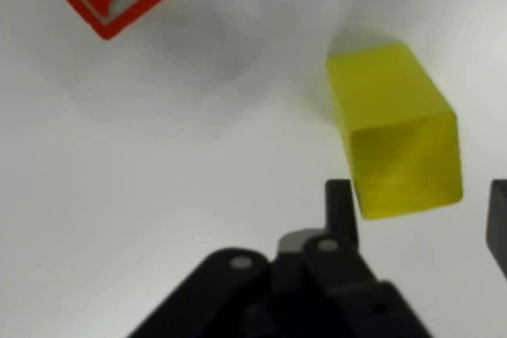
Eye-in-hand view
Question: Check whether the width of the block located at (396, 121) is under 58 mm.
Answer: Yes.

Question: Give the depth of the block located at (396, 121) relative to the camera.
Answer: Its depth is about 144 mm.

